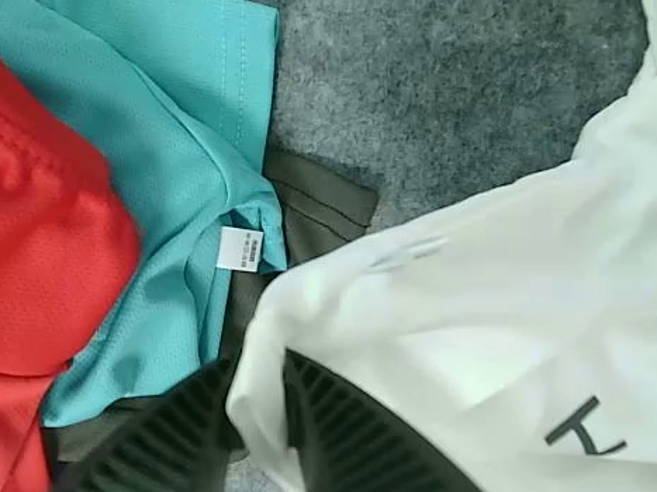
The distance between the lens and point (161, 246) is 183 millimeters.
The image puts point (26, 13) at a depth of 191 millimeters.
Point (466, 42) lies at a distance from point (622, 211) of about 73 millimeters.
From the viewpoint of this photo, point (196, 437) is 101 millimeters away.
